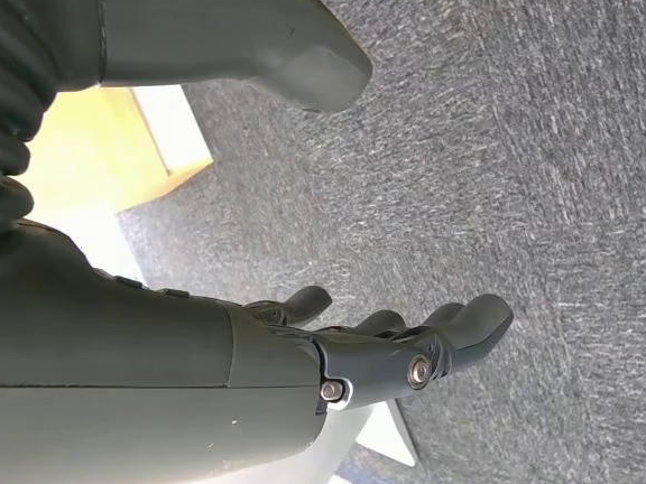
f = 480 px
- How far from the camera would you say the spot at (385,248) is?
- 1.06 m.
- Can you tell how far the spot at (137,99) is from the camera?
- 1.55 m.
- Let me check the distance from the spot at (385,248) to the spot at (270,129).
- 0.43 m.
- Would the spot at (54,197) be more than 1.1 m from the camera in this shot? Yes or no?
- Yes.
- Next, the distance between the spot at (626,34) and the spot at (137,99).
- 1.38 m.
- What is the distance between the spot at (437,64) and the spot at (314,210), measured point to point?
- 0.54 m.
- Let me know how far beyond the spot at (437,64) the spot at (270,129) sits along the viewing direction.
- 0.46 m.
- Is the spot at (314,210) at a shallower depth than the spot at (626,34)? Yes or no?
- No.
